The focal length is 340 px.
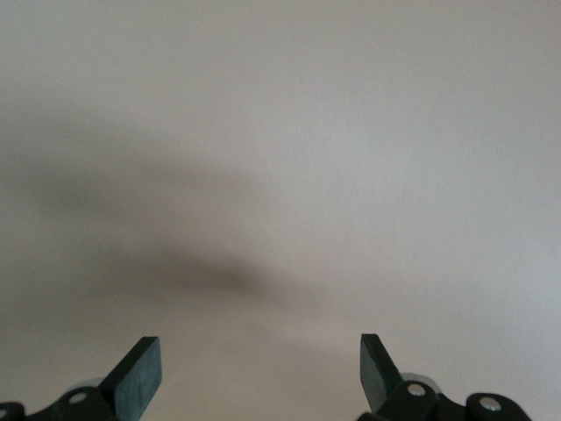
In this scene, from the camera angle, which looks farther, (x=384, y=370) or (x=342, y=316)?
(x=342, y=316)

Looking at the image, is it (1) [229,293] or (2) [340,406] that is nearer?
(1) [229,293]

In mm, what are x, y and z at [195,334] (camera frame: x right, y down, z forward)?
(-60, 83, 233)

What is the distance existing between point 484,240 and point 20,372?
336 millimetres

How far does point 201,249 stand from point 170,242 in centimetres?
2.0

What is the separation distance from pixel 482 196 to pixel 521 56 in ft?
0.33

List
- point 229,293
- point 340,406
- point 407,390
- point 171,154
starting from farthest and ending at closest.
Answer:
point 340,406, point 229,293, point 171,154, point 407,390

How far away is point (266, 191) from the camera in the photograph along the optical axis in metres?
0.22

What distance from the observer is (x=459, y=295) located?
25.8cm

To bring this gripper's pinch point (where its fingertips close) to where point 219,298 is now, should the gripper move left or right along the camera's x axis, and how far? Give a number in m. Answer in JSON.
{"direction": "left", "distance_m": 0.033}

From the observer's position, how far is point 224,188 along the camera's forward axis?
220 millimetres

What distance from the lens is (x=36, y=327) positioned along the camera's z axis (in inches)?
8.58

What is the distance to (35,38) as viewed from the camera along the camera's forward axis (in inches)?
7.48

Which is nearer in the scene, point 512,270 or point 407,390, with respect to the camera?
point 407,390

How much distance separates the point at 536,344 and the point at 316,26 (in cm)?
29.8

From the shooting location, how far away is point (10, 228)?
0.21 metres

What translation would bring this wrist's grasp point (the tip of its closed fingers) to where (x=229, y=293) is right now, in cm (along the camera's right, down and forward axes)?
(-2.7, -0.8, 6.8)

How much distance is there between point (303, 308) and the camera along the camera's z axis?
0.24 m

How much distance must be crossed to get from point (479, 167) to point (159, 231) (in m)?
0.23

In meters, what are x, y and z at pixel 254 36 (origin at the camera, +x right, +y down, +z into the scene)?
(-0.017, -0.109, 0.206)

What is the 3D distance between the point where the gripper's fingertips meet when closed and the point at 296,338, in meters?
0.09

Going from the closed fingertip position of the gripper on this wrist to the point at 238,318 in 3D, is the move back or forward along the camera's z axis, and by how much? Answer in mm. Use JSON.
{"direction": "forward", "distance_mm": 71}

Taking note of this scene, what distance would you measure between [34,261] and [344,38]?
0.788ft

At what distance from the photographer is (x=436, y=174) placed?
23.9 cm

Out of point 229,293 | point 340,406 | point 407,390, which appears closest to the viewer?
point 407,390

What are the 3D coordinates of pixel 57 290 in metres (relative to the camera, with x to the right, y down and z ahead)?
(-0.145, 0.049, 0.216)

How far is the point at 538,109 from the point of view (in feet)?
0.79
